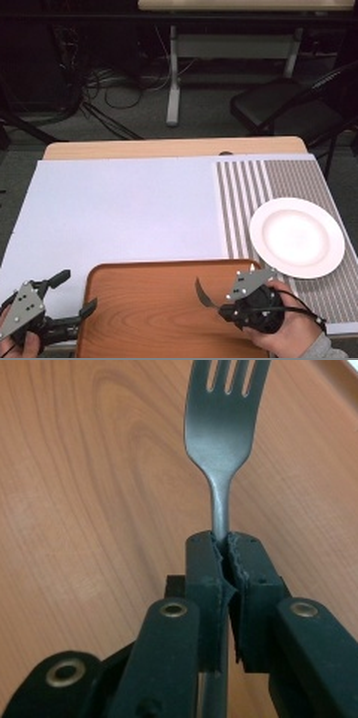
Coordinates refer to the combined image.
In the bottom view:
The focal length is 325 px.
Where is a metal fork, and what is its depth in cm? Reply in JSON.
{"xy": [222, 427], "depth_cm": 11.1}
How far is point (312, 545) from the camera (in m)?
0.162
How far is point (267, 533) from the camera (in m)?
0.165
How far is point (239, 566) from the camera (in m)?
0.087
